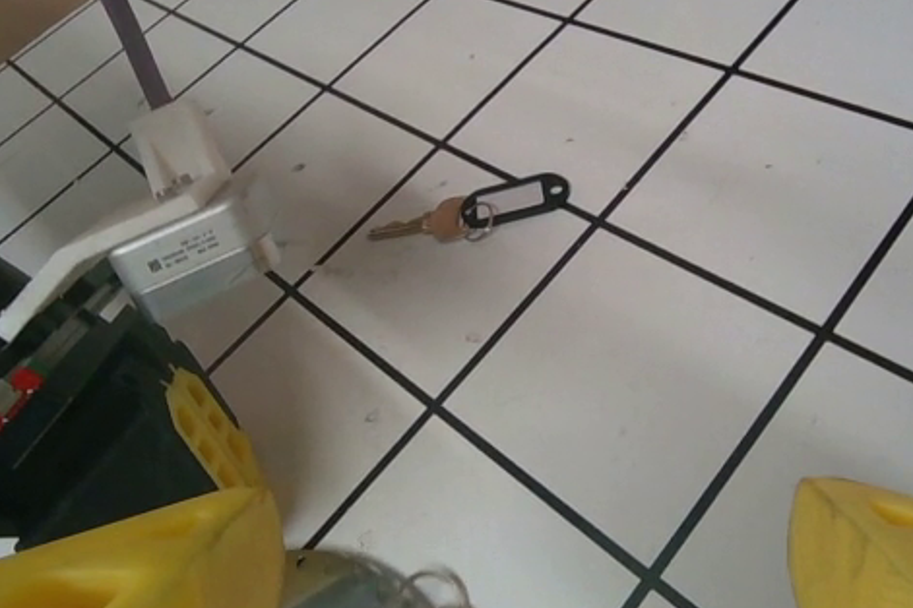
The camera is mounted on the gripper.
Is 10 cm more than the distance from the fingertips to the key at (444, 225)?
[1] No
[2] Yes
[1] No
